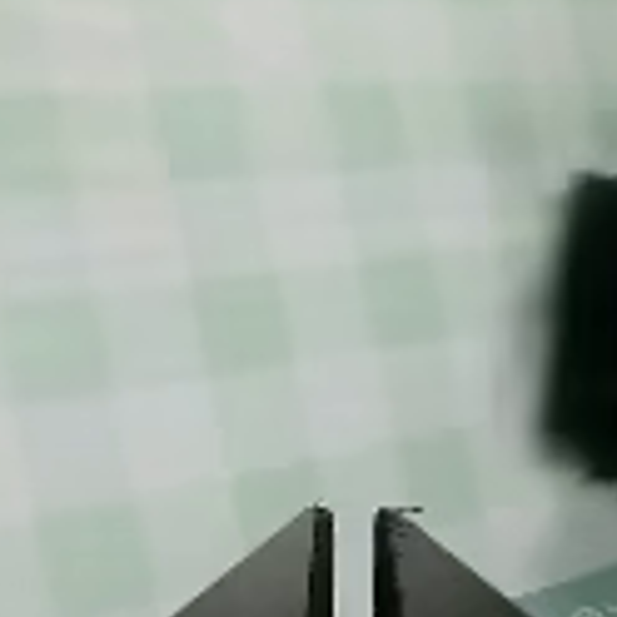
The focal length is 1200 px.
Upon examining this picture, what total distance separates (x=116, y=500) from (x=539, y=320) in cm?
22.2

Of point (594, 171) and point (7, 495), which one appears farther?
point (594, 171)

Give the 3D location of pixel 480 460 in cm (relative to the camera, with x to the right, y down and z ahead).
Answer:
(7.5, 6.7, 52.0)

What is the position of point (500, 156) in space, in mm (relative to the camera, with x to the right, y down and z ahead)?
(90, -72, 564)

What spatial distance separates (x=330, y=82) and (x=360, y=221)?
0.207 ft

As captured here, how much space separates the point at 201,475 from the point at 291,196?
0.409 ft

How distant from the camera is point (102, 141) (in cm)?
46.8

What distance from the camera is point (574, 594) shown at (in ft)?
1.732

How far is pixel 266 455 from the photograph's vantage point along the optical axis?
0.471 m

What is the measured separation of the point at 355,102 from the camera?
1.740 ft

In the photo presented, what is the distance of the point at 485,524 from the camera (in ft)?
1.684

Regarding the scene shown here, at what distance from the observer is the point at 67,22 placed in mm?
473

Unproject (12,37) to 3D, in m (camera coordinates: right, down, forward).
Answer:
(-0.111, -0.102, 0.461)

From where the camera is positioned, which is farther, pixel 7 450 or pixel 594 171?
pixel 594 171

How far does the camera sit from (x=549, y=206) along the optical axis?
1.877ft

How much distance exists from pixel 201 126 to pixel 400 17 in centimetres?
12.2

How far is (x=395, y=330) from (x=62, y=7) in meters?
0.187

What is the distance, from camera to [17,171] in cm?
44.9

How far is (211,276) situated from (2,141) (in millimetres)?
93

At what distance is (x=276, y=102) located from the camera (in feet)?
1.674
